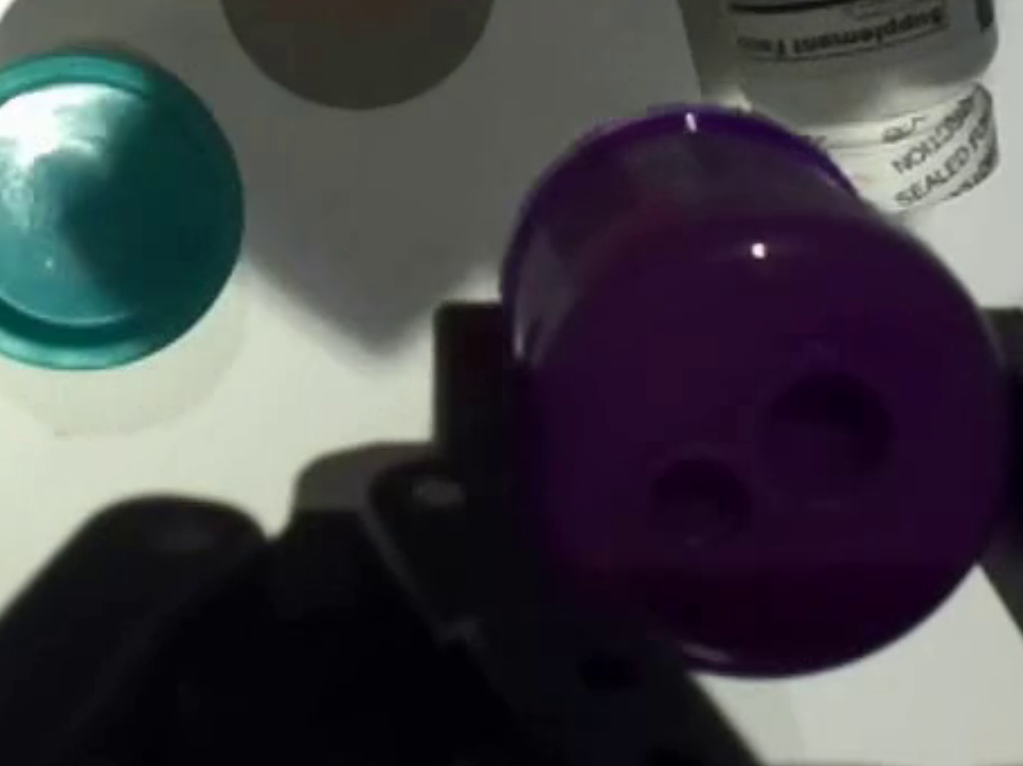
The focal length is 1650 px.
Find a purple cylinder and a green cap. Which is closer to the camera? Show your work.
Purple cylinder: at (755, 354), depth ≈ 14.4 cm
Green cap: at (75, 179), depth ≈ 25.2 cm
Compare the depths: 14.4 < 25.2
Closer: purple cylinder
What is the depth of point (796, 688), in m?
0.363
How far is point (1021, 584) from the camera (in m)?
0.148
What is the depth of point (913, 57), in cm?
27.5
